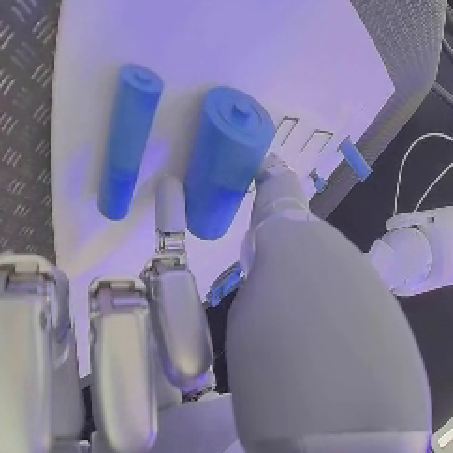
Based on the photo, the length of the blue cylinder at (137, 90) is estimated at 51 millimetres.
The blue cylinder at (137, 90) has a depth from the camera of 68 millimetres.
